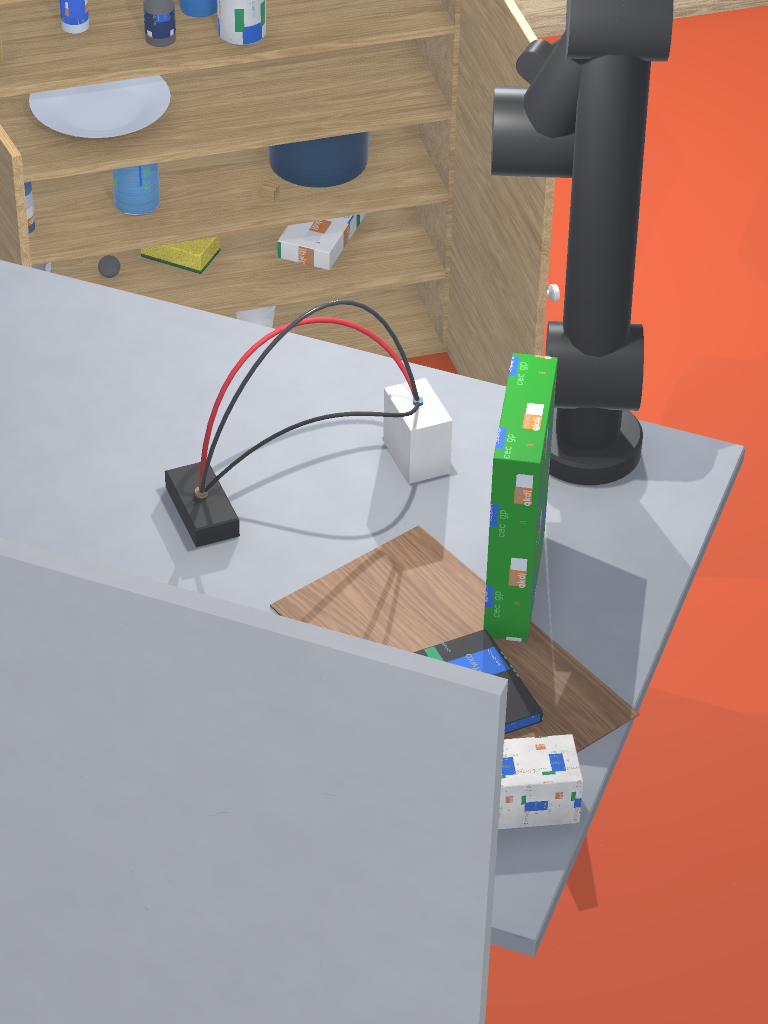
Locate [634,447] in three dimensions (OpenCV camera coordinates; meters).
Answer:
(0.310, -0.080, 3.302)

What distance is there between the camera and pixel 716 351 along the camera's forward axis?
4.60 m

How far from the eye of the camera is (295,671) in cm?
228.4

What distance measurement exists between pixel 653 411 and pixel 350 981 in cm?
208.7

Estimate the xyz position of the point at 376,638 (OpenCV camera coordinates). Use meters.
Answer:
(-0.009, 0.147, 3.096)

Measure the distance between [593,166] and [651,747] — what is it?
113.1 cm

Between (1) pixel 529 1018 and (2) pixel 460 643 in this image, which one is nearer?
(2) pixel 460 643

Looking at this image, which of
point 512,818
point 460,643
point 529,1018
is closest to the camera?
point 512,818

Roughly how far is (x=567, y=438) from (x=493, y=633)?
0.33m

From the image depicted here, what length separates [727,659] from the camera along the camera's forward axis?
13.295 ft

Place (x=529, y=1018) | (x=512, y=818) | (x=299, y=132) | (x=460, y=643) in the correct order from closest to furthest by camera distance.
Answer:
(x=512, y=818) → (x=460, y=643) → (x=529, y=1018) → (x=299, y=132)

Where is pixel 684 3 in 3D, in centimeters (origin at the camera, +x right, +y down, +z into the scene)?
(60.4, -102.2, 536.4)

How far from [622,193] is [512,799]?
731 mm

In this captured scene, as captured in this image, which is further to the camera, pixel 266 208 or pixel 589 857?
pixel 266 208

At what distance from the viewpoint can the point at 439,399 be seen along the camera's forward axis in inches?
134.57

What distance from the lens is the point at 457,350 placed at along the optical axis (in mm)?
4515

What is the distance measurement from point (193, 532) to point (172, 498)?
8.2 centimetres

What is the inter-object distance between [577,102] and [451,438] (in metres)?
0.45

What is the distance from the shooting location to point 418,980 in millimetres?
2505

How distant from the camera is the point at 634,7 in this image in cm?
296.4

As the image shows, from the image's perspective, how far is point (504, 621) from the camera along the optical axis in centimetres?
307.6

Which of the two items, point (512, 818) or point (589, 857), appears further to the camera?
point (589, 857)

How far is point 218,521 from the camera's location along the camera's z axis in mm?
3196
